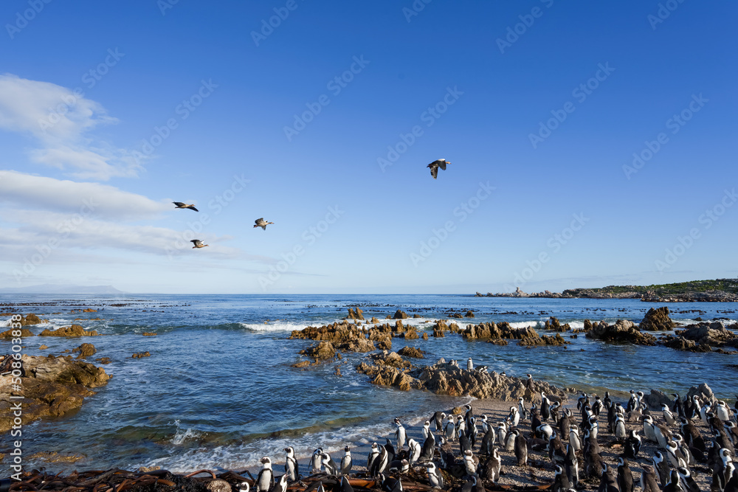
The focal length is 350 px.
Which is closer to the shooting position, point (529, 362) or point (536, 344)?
point (529, 362)

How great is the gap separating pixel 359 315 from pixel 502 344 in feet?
75.1

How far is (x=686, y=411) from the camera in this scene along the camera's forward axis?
1185 centimetres

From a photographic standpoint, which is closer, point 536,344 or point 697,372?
point 697,372

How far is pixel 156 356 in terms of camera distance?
24.5 m

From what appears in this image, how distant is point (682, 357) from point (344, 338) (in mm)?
25191

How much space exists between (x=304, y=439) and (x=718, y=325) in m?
40.9

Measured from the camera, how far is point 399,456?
8.64 meters

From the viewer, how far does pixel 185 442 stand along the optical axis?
10578 millimetres

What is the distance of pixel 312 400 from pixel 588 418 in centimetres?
991

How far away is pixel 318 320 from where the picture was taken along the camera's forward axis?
164 feet

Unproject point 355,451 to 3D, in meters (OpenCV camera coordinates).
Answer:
(-0.38, 5.71, 9.75)

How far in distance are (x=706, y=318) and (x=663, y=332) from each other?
2425cm

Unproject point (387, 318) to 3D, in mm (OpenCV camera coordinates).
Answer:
(2780, 11118, 53875)

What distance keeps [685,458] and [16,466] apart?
629 inches

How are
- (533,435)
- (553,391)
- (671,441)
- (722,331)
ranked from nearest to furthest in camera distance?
(671,441) → (533,435) → (553,391) → (722,331)

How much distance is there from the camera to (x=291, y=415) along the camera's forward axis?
42.2 feet

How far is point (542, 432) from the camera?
10109 mm

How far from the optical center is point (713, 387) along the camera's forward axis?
16.9 metres

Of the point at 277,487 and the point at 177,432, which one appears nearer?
the point at 277,487

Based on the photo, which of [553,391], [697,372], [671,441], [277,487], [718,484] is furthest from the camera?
[697,372]

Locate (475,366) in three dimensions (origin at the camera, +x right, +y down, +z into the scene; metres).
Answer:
(6.62, 7.47, 21.77)

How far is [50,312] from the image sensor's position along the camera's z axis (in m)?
63.6
